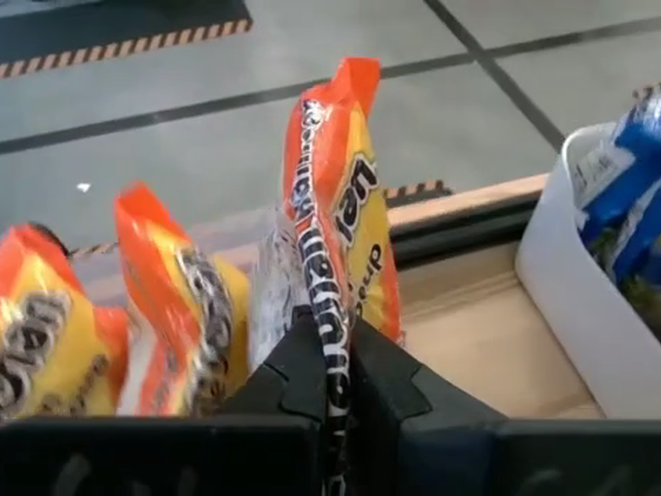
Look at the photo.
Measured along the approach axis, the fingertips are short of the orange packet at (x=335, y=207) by 0.5 inches.
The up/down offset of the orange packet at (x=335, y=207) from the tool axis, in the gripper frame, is 1.1 inches up.
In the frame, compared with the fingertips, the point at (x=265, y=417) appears lower.
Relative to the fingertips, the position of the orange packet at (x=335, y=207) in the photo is higher.
